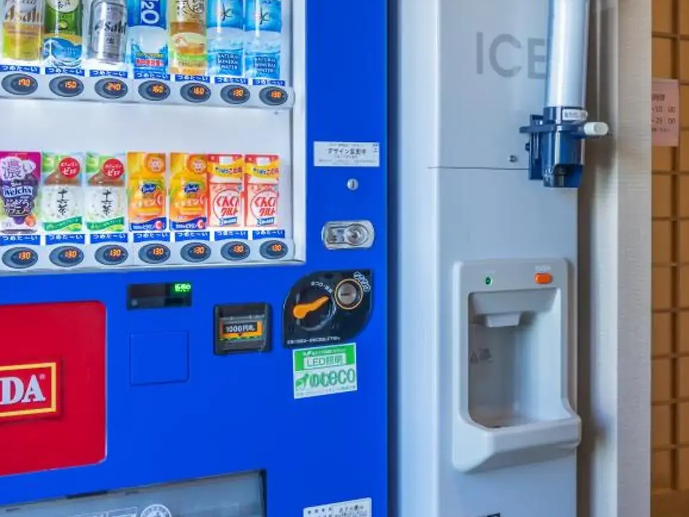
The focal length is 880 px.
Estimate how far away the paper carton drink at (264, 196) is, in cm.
194.2
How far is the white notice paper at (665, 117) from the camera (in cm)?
334.4
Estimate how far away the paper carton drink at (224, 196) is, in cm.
190.2
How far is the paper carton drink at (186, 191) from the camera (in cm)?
185.8
